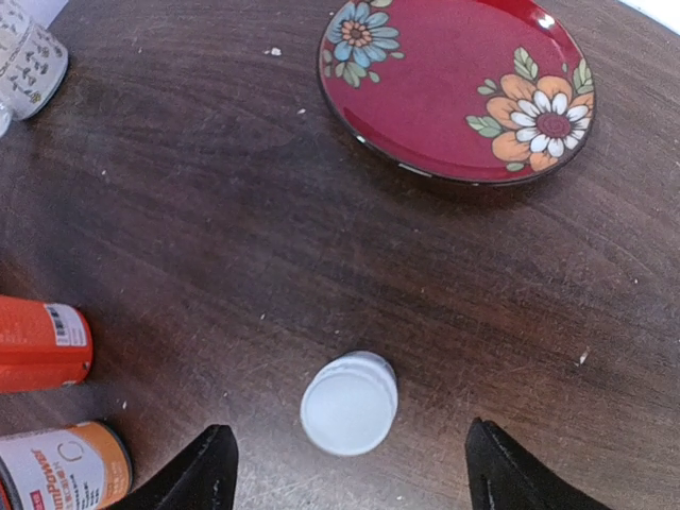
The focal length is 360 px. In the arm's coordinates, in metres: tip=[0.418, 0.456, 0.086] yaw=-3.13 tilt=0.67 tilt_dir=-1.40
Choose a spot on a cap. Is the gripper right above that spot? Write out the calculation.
Cap: pixel (347, 409)
Where the gripper would land: (354, 437)
Gap right in the image ≈ -0.002 m
Gap up in the image ≈ 0.009 m
Image right, in the arm's axes = (cos(yaw), sin(yaw)) = (cos(-3.13), sin(-3.13)) = (-1.000, -0.012)
Image up, in the arm's axes = (-sin(yaw), cos(yaw)) = (0.012, -1.000)
Move = gap right * image right + gap up * image up = -0.002 * (-1.000, -0.012) + 0.009 * (0.012, -1.000) = (0.002, -0.009) m
Goal = tip + move = (0.418, 0.456) + (0.002, -0.009) = (0.420, 0.447) m
Distance to move = sqrt(0.002^2 + (-0.009)^2) = 0.009 m
Lined up (within 0.02 m)? 0.009 < 0.02, so yes
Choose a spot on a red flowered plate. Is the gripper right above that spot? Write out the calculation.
Red flowered plate: pixel (471, 90)
Where the gripper would land: (354, 437)
Gap right in the image ≈ 0.063 m
Gap up in the image ≈ 0.158 m
Image right, in the arm's axes = (cos(yaw), sin(yaw)) = (cos(-3.13), sin(-3.13)) = (-1.000, -0.012)
Image up, in the arm's axes = (-sin(yaw), cos(yaw)) = (0.012, -1.000)
Move = gap right * image right + gap up * image up = 0.063 * (-1.000, -0.012) + 0.158 * (0.012, -1.000) = (-0.061, -0.159) m
Goal = tip + move = (0.418, 0.456) + (-0.061, -0.159) = (0.357, 0.297) m
Distance to move = sqrt((-0.061)^2 + (-0.159)^2) = 0.170 m
Lined up (within 0.02 m)? 0.170 >= 0.02, so no
